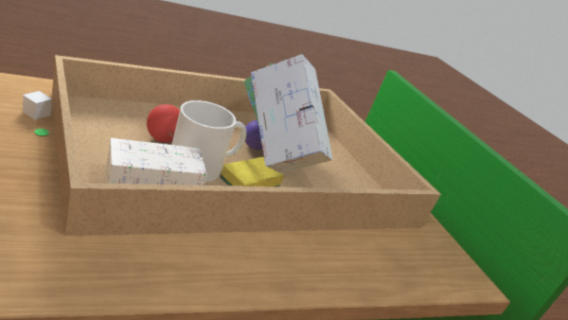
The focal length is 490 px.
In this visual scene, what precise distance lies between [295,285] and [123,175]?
27.5cm

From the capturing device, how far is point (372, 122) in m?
1.25

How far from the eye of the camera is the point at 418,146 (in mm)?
1095

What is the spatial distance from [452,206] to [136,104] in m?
0.65

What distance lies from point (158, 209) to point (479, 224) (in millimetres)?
603

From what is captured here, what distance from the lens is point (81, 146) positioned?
77.0 centimetres

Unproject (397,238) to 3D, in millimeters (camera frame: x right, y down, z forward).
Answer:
(188, 131, 846)

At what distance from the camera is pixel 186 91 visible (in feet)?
3.26

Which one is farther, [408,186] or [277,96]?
[408,186]

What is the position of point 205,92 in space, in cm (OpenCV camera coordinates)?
(-16.3, -14.1, 101.3)

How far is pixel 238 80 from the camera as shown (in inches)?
40.54

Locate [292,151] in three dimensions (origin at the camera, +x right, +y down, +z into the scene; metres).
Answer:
(0.013, -0.014, 0.751)

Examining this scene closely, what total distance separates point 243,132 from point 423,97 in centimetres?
46.9

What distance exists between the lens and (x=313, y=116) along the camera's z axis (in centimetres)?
75.0

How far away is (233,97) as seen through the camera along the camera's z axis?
1048 millimetres

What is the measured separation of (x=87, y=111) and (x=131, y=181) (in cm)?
28.3

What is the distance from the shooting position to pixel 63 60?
0.86 metres

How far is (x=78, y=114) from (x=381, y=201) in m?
0.54

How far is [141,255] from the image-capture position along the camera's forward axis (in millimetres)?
615
